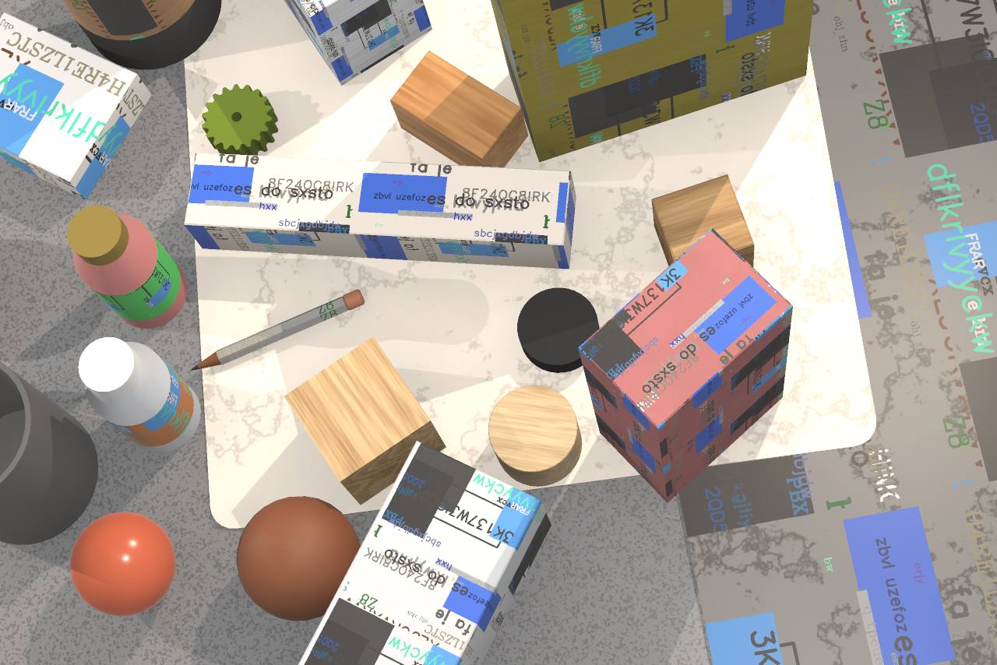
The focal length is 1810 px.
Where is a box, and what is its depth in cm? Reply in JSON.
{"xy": [382, 209], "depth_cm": 102.3}
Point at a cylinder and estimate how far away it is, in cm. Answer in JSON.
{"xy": [535, 435], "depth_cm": 97.8}
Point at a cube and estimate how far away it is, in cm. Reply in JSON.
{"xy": [700, 215], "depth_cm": 99.6}
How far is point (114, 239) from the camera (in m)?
0.972
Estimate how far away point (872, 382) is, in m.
1.731
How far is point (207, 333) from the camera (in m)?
1.056
